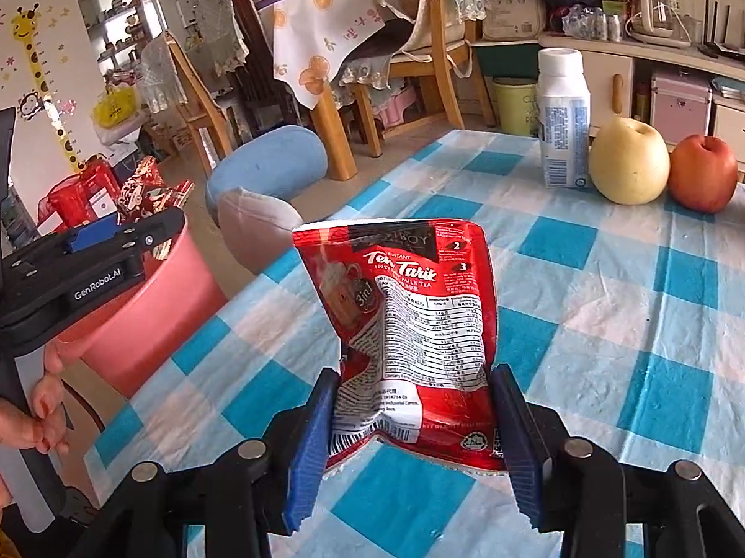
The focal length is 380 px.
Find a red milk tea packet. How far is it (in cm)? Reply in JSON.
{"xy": [414, 322], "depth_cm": 11.9}
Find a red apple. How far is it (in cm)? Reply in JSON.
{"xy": [703, 172], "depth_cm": 25.4}
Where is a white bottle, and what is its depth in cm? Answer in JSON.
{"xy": [564, 122], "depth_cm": 30.1}
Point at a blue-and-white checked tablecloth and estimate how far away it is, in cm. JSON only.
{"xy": [669, 371], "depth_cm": 18.8}
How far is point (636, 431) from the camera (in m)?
0.168
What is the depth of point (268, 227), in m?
0.410
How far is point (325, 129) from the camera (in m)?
1.343
